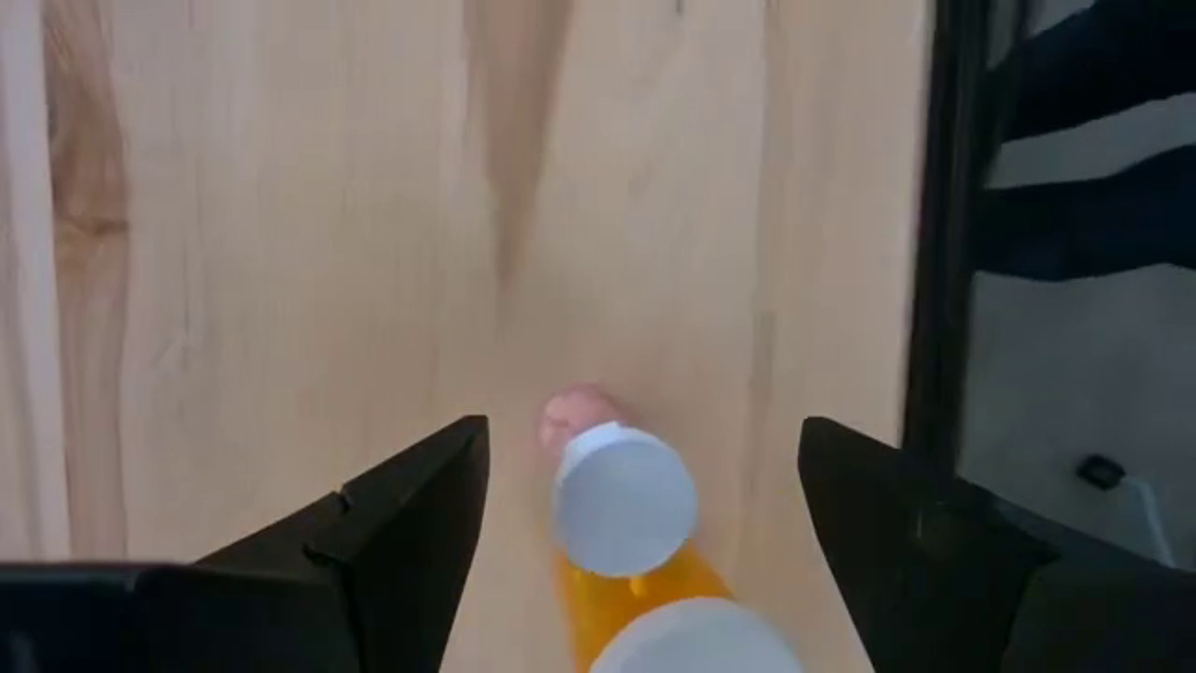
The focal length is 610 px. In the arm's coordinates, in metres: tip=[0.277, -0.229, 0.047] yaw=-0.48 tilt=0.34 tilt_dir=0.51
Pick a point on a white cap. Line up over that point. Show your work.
White cap: pixel (623, 503)
Spot straight below the gripper: (594, 393)
Offset right in the image: about -0.009 m (as if seen from straight overhead; perspective puts the point's pixel right of the landing spot)
Offset up in the image: about -0.007 m
Image right, in the arm's axes = (cos(yaw), sin(yaw)) = (cos(-0.48), sin(-0.48)) = (0.887, -0.462)
Image up, in the arm's axes = (-sin(yaw), cos(yaw)) = (0.462, 0.887)
Move = offset right * image right + offset up * image up = -0.009 * (0.887, -0.462) + (-0.007) * (0.462, 0.887) = (-0.011, -0.002) m
Target = tip + move = (0.277, -0.229) + (-0.011, -0.002) = (0.266, -0.231) m
Length of the move = sqrt((-0.011)^2 + (-0.002)^2) = 0.011 m
Lined up before the move (within 0.02 m)? 0.011 < 0.02, so yes
